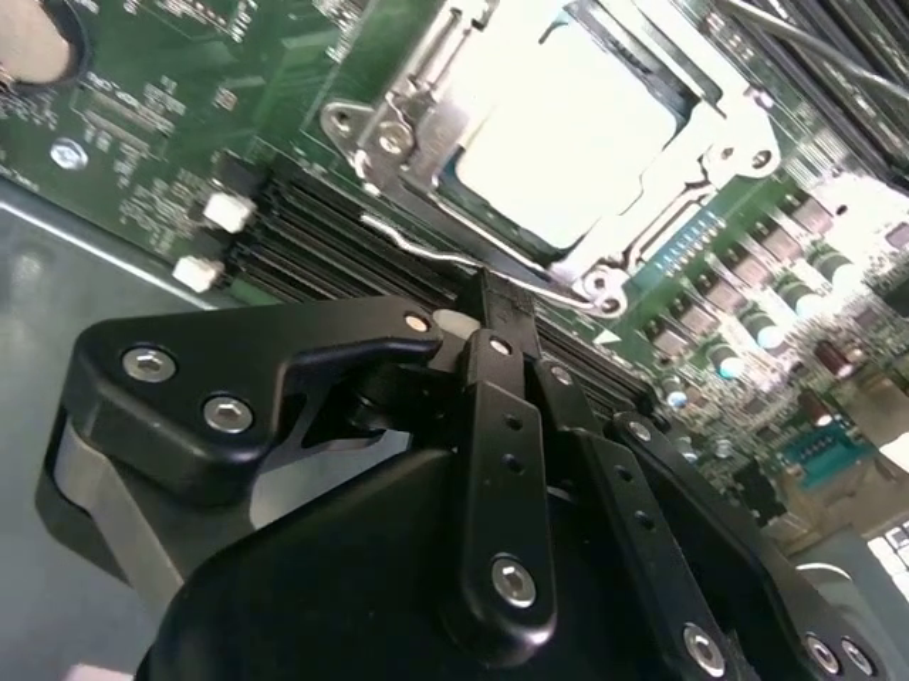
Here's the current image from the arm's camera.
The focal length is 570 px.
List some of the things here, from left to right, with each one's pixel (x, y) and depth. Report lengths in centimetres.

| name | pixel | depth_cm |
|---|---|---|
| green motherboard | [168, 90] | 13.5 |
| black memory slot | [306, 241] | 15.5 |
| black memory slot | [601, 26] | 12.6 |
| black memory slot | [838, 118] | 14.1 |

